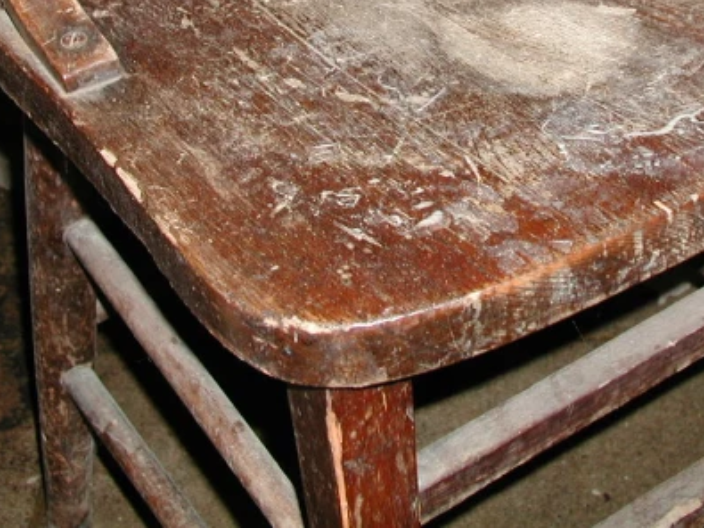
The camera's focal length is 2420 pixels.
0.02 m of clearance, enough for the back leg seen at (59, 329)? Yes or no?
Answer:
no
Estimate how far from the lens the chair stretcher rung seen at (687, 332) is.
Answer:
1.16 m.
